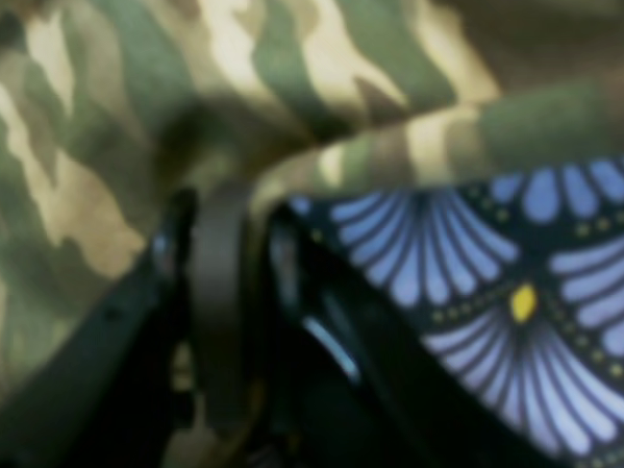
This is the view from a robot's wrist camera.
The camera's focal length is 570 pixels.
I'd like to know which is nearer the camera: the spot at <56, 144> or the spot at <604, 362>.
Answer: the spot at <604, 362>
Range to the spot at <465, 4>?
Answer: 92 mm
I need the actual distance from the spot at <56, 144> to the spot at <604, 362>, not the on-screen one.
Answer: 121 mm
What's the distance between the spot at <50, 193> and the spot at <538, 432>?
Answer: 117 mm
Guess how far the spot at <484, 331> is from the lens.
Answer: 96 mm
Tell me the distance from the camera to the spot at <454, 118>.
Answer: 89 mm
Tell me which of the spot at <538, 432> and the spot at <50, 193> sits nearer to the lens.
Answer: the spot at <538, 432>
